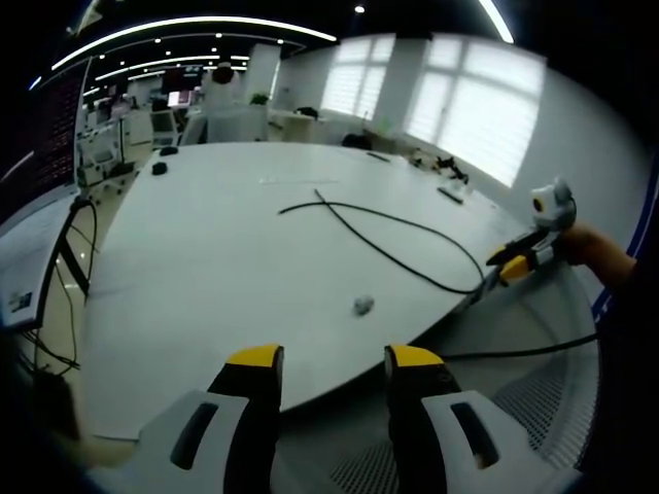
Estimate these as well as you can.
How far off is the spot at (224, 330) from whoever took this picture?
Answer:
Roughly 24.8 centimetres.
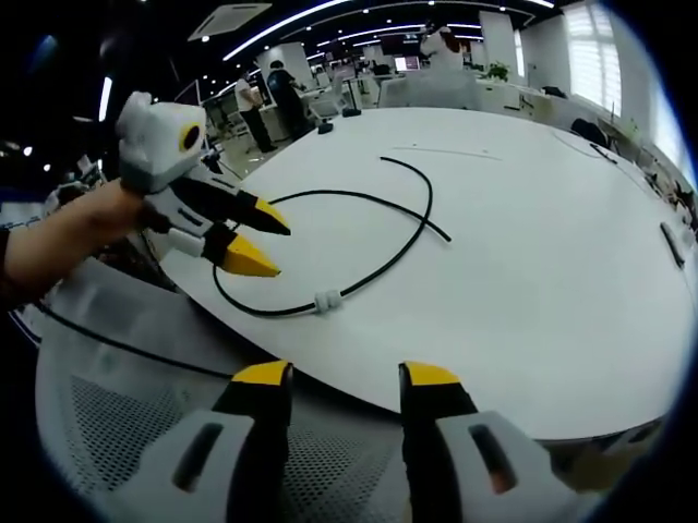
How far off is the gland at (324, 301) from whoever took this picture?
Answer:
Roughly 27.6 centimetres.
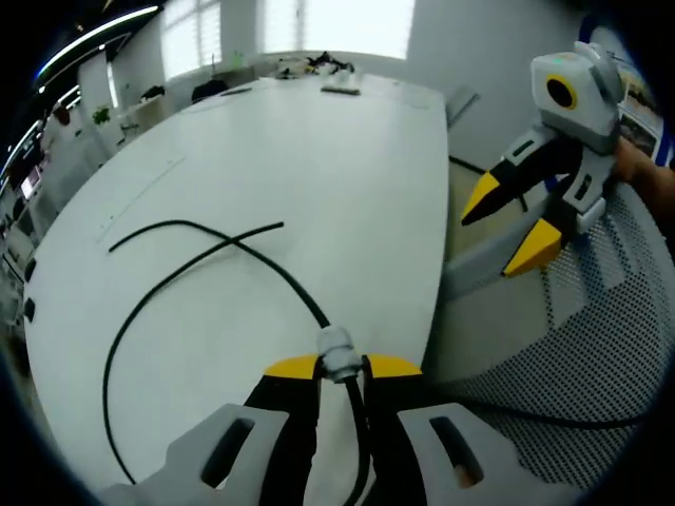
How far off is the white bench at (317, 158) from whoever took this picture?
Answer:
Roughly 39.1 centimetres.
